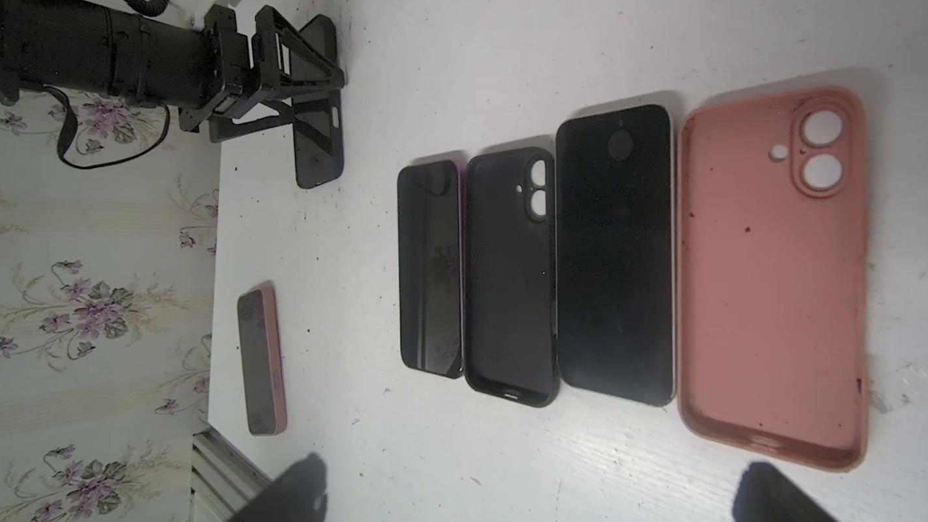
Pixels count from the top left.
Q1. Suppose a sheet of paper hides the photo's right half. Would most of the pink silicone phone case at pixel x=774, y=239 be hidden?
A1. Yes.

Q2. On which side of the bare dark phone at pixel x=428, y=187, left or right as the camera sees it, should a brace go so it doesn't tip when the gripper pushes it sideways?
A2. Left.

